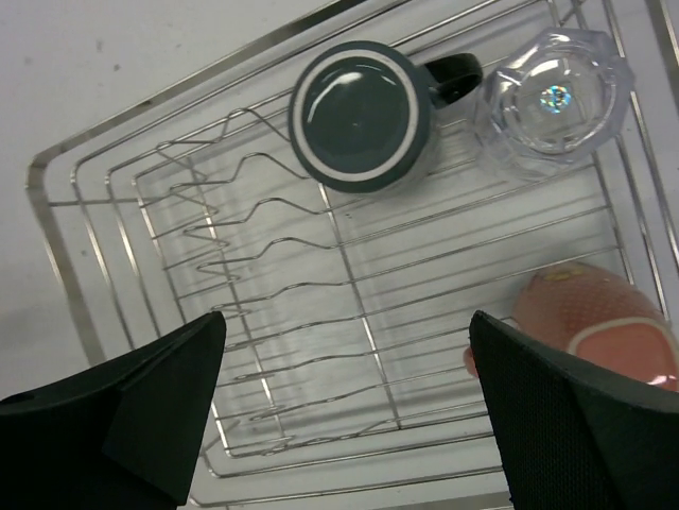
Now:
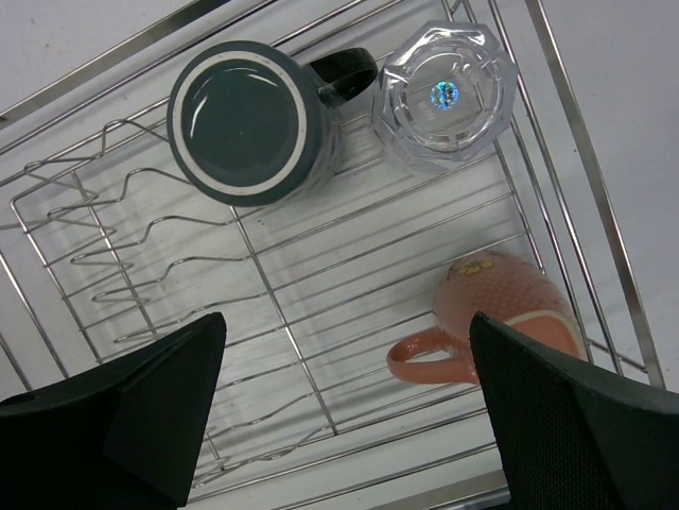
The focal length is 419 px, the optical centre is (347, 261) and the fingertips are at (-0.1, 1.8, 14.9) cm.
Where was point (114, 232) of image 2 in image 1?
[216, 212]
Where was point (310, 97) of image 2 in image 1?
[423, 94]
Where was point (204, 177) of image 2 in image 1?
[315, 162]
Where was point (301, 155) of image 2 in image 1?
[409, 148]
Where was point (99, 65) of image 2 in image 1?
[238, 57]
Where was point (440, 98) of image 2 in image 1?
[550, 102]
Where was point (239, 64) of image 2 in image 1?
[360, 61]
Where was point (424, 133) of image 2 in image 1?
[531, 134]
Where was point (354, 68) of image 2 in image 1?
[461, 72]
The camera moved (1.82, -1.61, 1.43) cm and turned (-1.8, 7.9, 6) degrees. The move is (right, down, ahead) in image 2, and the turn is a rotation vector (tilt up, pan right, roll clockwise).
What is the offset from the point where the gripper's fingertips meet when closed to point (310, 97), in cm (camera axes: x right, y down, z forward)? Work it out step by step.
Same point in image 1: (423, 94)
Lens distortion: small
With the camera's turn undone = (423, 94) rotated by (1.8, -7.9, -6) degrees = (347, 77)
Shift in x = 347 - 310 = 37 px
Pixels from centre = 347 - 347 = 0 px
Depth = (focal length * move right - pixels from centre * move ahead) / shift = (419 * 1.82 - 0 * 1.43) / 37 = (762.58 - 0) / 37 = 762.58 / 37 = 20.6 cm
Right of the camera = (x - centre x) * depth / focal length = (310 - 347) * 20.6 / 419 = -1.8 cm
Down from the camera = (y - centre y) * depth / focal length = (97 - 261) * 20.6 / 419 = -8.1 cm
From the fingertips = (right, down, depth) - fingertips = (-1.8, -8.1, 20.6) - (-0.1, 1.8, 14.9) = (-1.7, -9.9, 5.7) cm
Between the fingers? no
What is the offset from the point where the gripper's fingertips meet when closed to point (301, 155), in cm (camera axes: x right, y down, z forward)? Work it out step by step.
Same point in image 1: (409, 148)
Lens distortion: small
With the camera's turn undone = (409, 148) rotated by (1.8, -7.9, -6) degrees = (338, 132)
Shift in x = 338 - 301 = 37 px
Pixels from centre = 338 - 347 = -9 px
Depth = (focal length * move right - pixels from centre * move ahead) / shift = (419 * 1.82 - (-9) * 1.43) / 37 = (762.58 - (-12.87)) / 37 = 775.45 / 37 = 21.0 cm
Right of the camera = (x - centre x) * depth / focal length = (301 - 347) * 21.0 / 419 = -2.3 cm
Down from the camera = (y - centre y) * depth / focal length = (155 - 261) * 21.0 / 419 = -5.3 cm
From the fingertips = (right, down, depth) - fingertips = (-2.3, -5.3, 21.0) - (-0.1, 1.8, 14.9) = (-2.2, -7.1, 6.1) cm
Between the fingers? no
